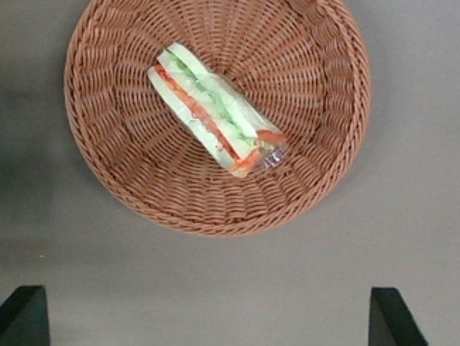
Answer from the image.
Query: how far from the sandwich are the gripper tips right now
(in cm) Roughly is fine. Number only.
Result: 33
